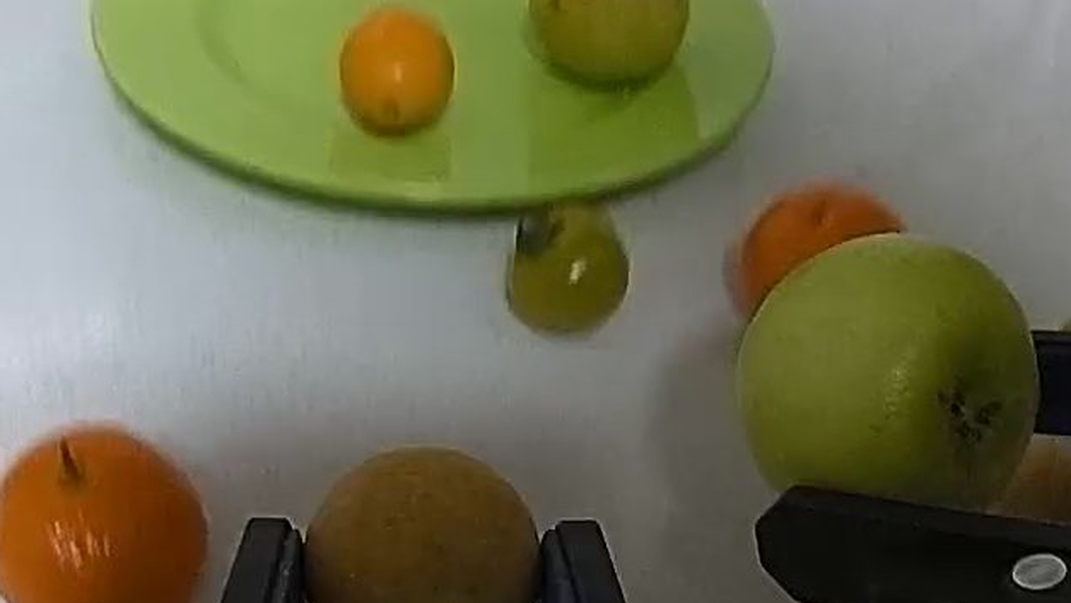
(1) To line the green tomato seen at (569,269) up horizontally with the green fruit seen at (882,368) in the image, which way should it not slide, left or right?
A. left B. right
Solution: A
(2) After rotating the image 180 degrees, would the green tomato seen at (569,269) be shown higher than the green fruit seen at (882,368)?
A. no B. yes
Solution: A
(3) If the green tomato seen at (569,269) is ranked as more distant from the camera than the green fruit seen at (882,368), is that ranking wrong or correct?
A. correct B. wrong
Solution: A
(4) To drag the green plate seen at (219,21) away from the centre of the photo, which way should it be pulled, right or left?
A. left B. right
Solution: A
(5) A tray lid slides in from the camera's right side. Which is hidden first: the green fruit seen at (882,368) or the green tomato seen at (569,269)?
A. the green fruit B. the green tomato
Solution: A
(6) Which has less clearance from the photo's bottom edge, the green tomato seen at (569,269) or the green fruit seen at (882,368)?
A. the green fruit B. the green tomato
Solution: A
